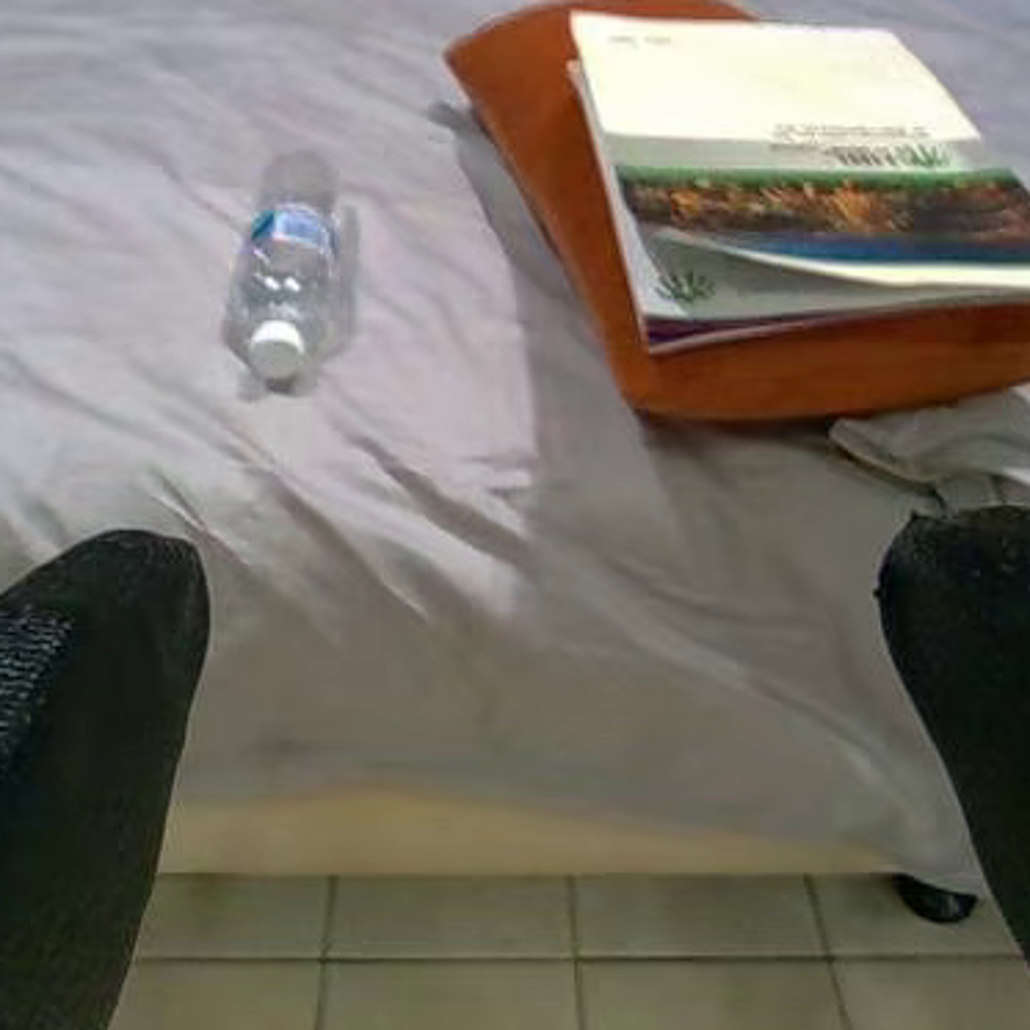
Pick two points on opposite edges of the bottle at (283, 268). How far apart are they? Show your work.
Physical size ≈ 6.1 cm
Edge pixels: (239, 265), (346, 273)
Apparent size = sqrt((346 - 239)^2 + (273 - 265)^2) = 107 px
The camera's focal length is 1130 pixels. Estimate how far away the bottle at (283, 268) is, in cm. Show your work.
Depth = focal length * physical size / apparent size = 1130 * 6.1 / 107 = 64.4 cm
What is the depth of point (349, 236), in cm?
70.4
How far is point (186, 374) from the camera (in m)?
0.592
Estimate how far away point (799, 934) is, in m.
0.845
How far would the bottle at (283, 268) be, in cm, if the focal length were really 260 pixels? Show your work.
Depth = focal length * physical size / apparent size = 260 * 6.1 / 107 = 14.8 cm
